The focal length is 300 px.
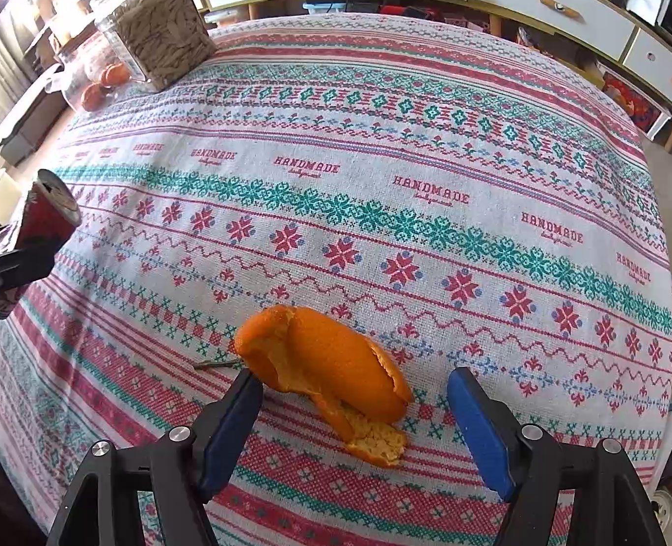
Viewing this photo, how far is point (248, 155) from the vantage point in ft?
0.566

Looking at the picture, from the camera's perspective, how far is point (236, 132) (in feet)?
0.601

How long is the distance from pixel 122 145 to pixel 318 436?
278 mm

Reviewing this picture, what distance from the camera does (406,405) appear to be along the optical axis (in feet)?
0.326

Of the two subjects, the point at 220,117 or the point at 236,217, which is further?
the point at 220,117

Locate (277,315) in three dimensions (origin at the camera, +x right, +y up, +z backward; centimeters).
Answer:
(-2.1, -1.5, -10.6)

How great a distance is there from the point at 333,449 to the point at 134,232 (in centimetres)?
17.4

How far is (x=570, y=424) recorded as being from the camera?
9.2 cm

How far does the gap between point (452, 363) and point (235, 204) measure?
135 millimetres

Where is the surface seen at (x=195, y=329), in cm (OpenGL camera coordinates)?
(-6.9, -2.6, -13.4)

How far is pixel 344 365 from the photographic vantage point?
0.103 metres

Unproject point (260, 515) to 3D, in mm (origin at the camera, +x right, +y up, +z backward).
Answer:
(-35, -104, -97)

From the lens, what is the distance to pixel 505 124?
15.9cm

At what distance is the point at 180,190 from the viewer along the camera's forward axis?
0.170m

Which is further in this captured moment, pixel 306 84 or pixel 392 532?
pixel 306 84

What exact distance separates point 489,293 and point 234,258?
0.122 m

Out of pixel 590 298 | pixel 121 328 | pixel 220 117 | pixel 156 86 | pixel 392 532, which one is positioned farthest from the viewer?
pixel 156 86

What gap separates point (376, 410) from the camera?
9.8 cm

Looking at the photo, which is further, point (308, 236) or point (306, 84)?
point (306, 84)

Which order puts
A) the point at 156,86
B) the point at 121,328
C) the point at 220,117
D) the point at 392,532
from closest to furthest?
the point at 392,532, the point at 121,328, the point at 220,117, the point at 156,86

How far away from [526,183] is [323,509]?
0.191 metres

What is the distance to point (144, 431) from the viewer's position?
117 millimetres

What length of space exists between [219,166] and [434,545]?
23.2cm
